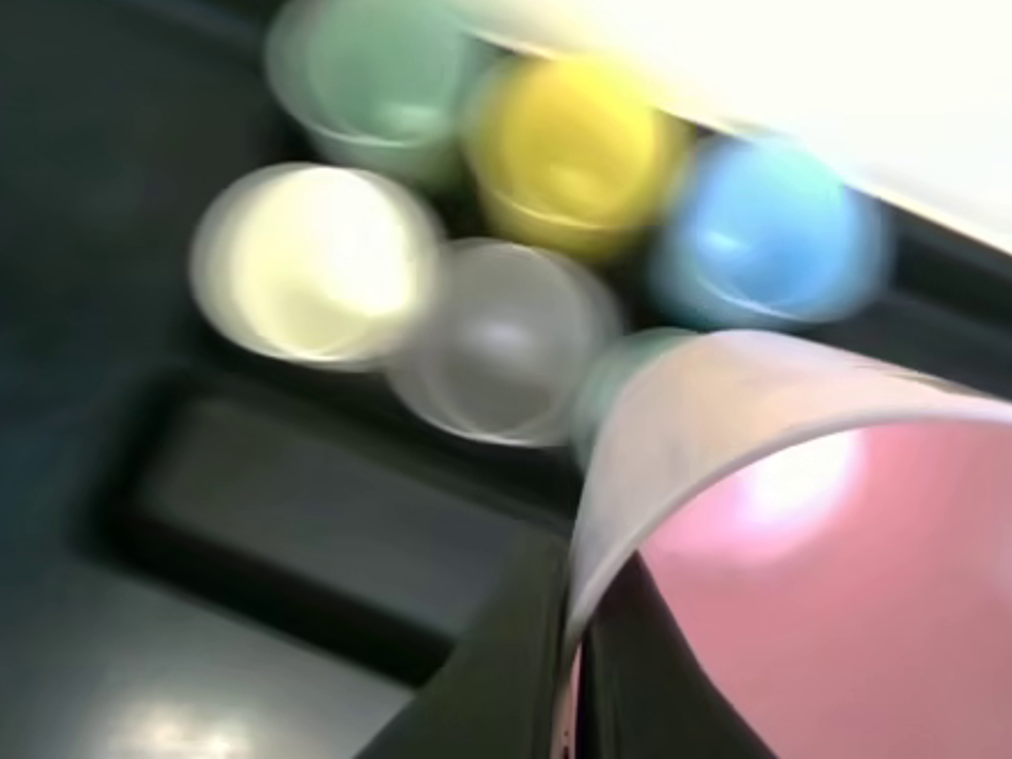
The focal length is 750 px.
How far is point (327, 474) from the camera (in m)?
0.341
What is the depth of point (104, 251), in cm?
35.6
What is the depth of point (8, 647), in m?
0.310
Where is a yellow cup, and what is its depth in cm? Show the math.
Pixel: (578, 146)
Opposite edges: (478, 126), (673, 180)
Size in pixels = √((673 − 478)² + (180 − 126)²) = 202 px
Actual size ≈ 8.2 cm
Distance from the camera = focal length × actual size / size in pixels = 750 × 8.2 / 202 = 30.4 cm
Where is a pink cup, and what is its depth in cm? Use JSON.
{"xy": [960, 585], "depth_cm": 11.7}
